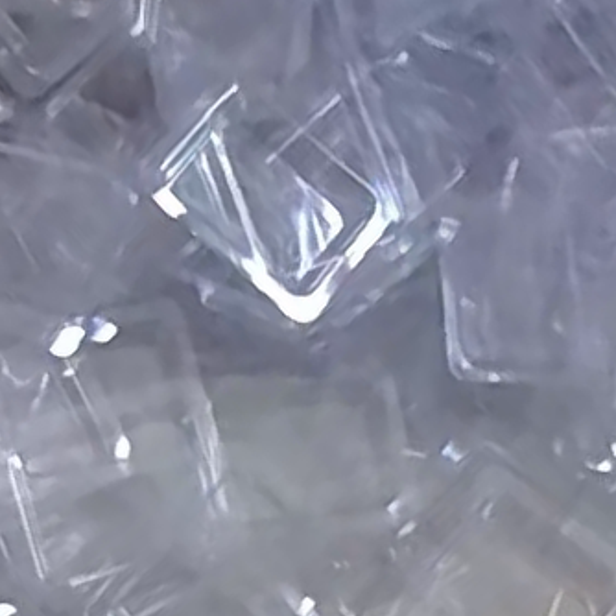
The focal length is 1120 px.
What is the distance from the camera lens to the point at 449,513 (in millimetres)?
486

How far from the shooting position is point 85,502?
0.455 meters

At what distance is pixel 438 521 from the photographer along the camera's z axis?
0.483 m

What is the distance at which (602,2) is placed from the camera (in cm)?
58.2

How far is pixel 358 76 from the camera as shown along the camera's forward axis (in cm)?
51.6

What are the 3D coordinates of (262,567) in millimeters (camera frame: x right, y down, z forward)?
(-18, 105, 448)

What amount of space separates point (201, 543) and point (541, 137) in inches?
9.65

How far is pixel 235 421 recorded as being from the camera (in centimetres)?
48.8

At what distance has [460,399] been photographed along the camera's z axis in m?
0.512

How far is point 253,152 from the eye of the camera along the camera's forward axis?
495mm

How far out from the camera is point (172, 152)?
461 millimetres

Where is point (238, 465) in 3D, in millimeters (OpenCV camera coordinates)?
(-30, 68, 475)

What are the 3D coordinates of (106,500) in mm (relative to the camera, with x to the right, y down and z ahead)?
(-85, 81, 457)
